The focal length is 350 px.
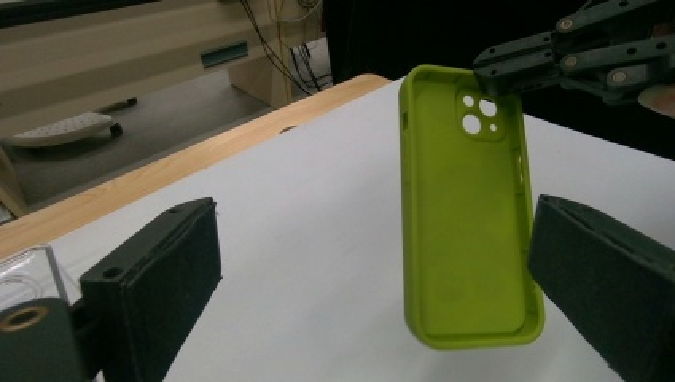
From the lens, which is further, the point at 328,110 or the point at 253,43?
the point at 253,43

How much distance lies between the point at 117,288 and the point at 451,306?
6.37 inches

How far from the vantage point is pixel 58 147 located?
1.659 meters

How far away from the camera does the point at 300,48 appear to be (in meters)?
1.766

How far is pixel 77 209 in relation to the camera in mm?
407

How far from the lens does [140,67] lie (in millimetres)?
1286

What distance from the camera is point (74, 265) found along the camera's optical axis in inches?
12.53

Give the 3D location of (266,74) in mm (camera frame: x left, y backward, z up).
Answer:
(378, -1808, 613)

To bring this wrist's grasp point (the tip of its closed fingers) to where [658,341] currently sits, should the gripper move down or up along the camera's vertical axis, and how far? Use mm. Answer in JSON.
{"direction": "down", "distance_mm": 18}

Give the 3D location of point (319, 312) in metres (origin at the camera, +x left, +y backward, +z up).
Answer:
(0.015, -0.275, -0.097)

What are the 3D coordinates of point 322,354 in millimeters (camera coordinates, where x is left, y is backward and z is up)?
(12, -250, -119)

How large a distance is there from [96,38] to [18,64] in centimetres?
22.8

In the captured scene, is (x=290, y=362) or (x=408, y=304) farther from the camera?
(x=290, y=362)

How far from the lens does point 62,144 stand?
5.152 ft

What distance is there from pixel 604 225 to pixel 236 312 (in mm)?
263

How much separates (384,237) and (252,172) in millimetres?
183

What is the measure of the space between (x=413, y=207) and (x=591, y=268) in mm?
108

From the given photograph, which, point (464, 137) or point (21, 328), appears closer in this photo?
point (21, 328)

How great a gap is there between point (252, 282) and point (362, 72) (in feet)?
4.697

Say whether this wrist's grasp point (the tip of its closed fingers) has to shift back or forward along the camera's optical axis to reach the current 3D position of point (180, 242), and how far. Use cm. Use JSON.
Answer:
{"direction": "back", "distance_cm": 3.8}

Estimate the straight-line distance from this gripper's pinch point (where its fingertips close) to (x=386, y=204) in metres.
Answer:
0.259

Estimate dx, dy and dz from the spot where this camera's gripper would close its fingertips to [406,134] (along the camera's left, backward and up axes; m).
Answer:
(-0.028, -0.077, 0.039)

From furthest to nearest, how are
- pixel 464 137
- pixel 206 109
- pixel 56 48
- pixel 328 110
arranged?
pixel 206 109 > pixel 56 48 > pixel 328 110 > pixel 464 137

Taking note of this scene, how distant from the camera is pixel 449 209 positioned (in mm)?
192

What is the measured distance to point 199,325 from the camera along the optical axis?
26.8 centimetres

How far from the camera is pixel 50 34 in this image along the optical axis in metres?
1.059

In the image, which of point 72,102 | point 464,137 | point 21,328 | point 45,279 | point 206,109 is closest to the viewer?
point 21,328
